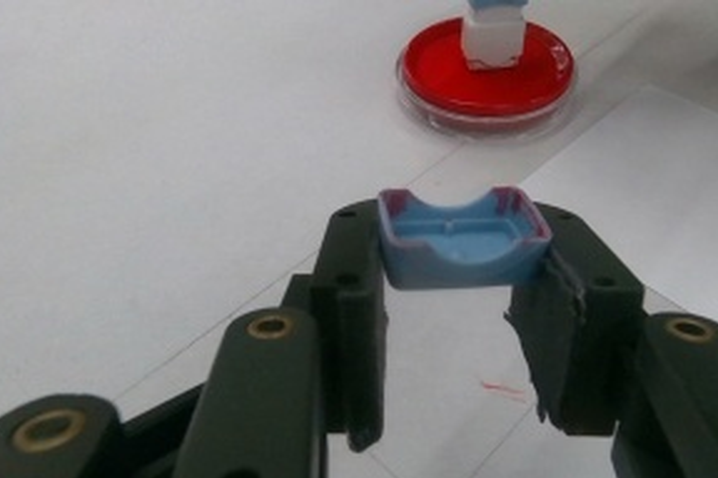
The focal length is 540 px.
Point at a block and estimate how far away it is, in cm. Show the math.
Position in the image: (492, 31)
Opposite edges: (462, 34), (522, 34)
Span in pixels = 522 - 462 = 60 px
True span: about 2.5 cm
Distance = focal length * true span / span in pixels = 540 * 2.5 / 60 = 22.5 cm
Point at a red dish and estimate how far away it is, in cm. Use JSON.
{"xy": [435, 78], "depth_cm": 23.5}
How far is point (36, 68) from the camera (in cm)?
26.9
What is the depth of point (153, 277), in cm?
18.8
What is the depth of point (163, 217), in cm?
20.6
